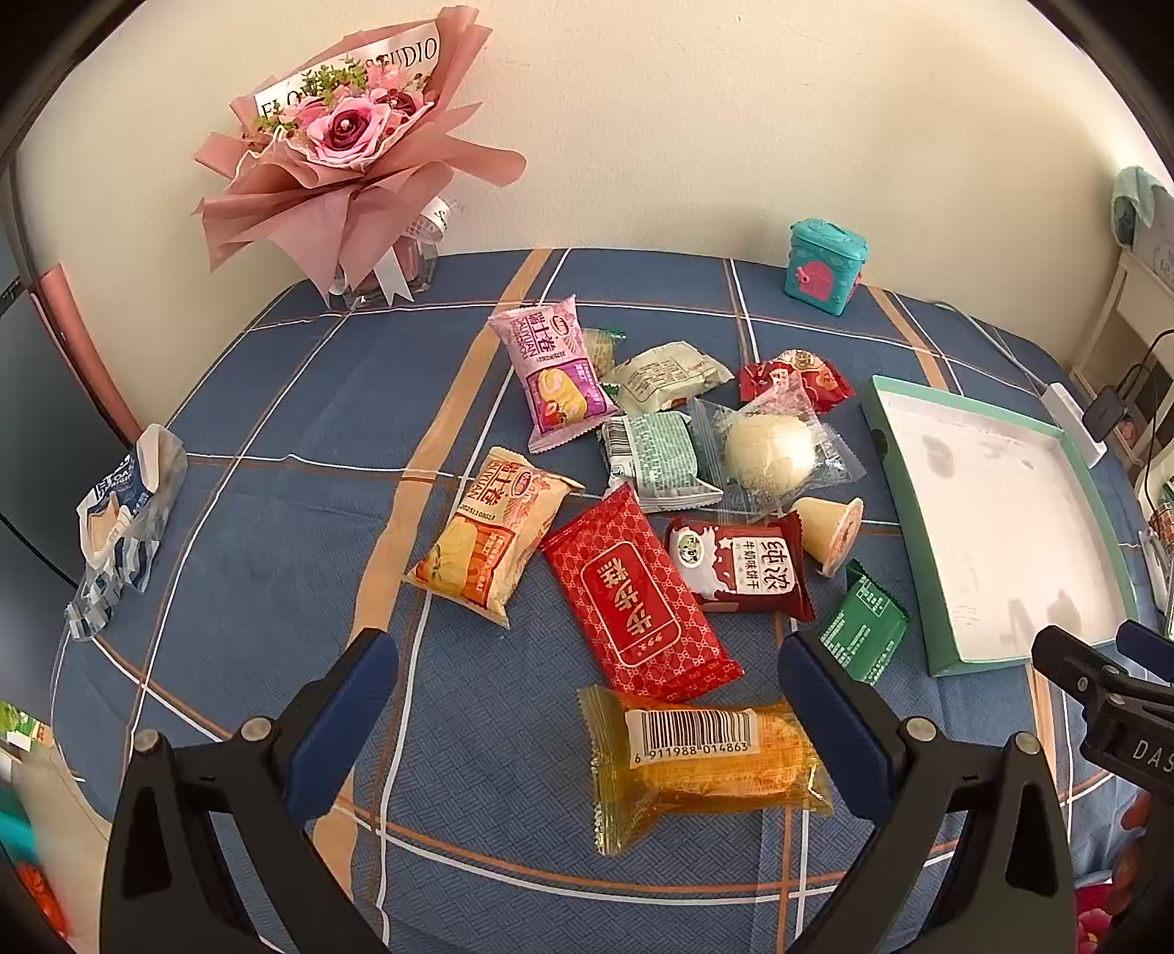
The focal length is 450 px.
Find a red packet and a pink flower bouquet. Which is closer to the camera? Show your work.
Red packet: at (639, 595), depth ≈ 20.8 cm
Pink flower bouquet: at (345, 154), depth ≈ 24.3 cm
Depths: 20.8 < 24.3
Closer to the camera: red packet
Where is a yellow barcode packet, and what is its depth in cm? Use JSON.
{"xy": [704, 763], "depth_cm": 14.1}
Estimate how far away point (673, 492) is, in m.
0.249
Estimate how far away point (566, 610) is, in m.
0.228
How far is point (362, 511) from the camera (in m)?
0.269
